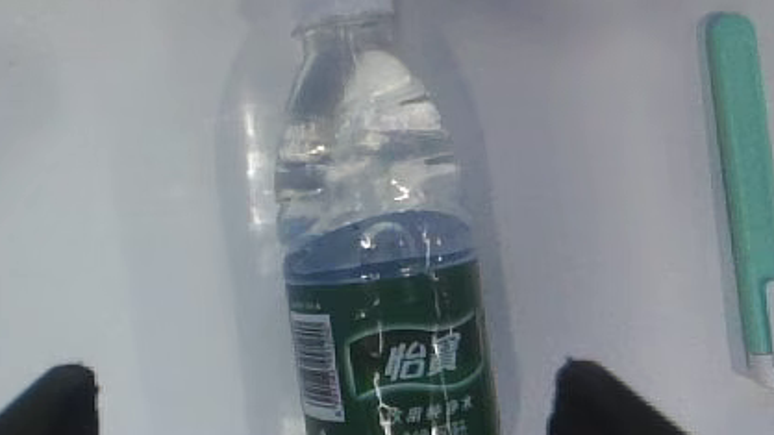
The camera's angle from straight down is 9 deg.
